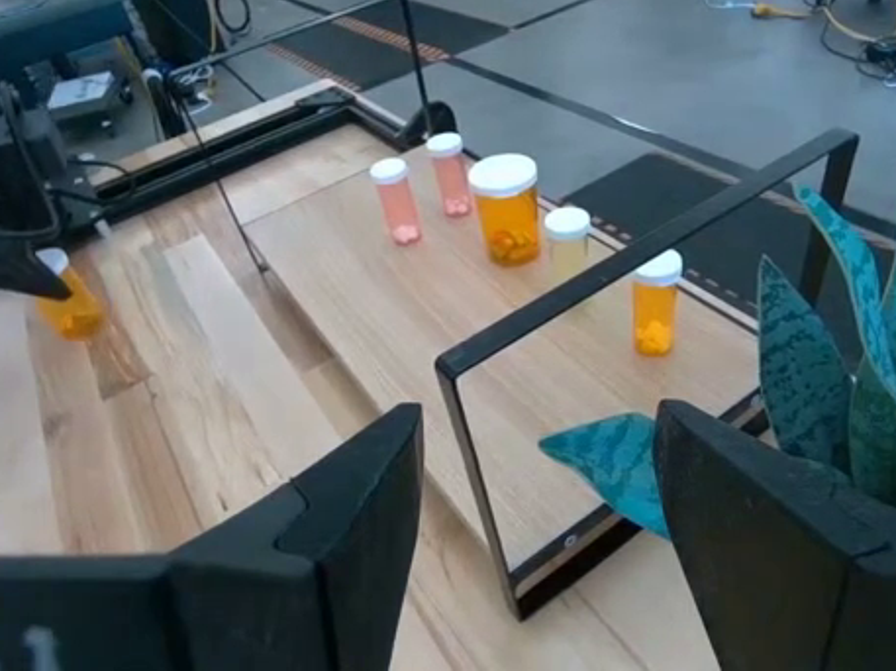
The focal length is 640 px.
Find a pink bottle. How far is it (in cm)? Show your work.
Position in the image: (389, 171)
Opposite edges: (386, 159), (406, 245)
Span in the image = sqrt((406 - 386)^2 + (245 - 159)^2) = 88 px
Actual span: about 6.7 cm
Depth = focal length * actual span / span in the image = 640 * 6.7 / 88 = 48.7 cm
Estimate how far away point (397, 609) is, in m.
0.087
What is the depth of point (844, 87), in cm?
249.3
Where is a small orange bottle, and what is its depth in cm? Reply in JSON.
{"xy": [75, 314], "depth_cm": 53.6}
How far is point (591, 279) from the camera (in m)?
0.218
